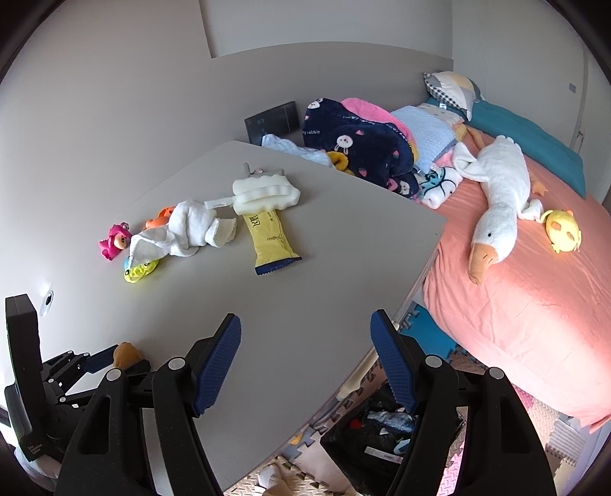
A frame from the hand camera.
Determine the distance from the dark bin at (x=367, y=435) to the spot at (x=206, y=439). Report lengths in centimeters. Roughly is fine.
73
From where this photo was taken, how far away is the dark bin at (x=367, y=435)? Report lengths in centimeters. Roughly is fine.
62
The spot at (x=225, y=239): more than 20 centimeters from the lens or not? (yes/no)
Yes
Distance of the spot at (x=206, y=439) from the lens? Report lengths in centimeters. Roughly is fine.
14
